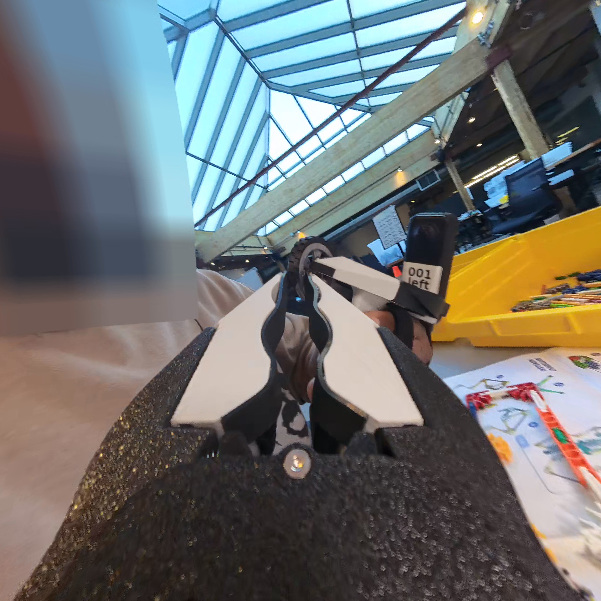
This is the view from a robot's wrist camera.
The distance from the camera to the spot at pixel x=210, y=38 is 4.15 metres.
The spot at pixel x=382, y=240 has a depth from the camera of 2.28 metres.
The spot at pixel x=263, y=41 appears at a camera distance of 4.51 metres.
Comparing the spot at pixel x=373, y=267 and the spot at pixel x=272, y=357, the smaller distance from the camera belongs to the spot at pixel x=272, y=357.
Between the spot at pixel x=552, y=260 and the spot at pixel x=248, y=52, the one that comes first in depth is the spot at pixel x=552, y=260.
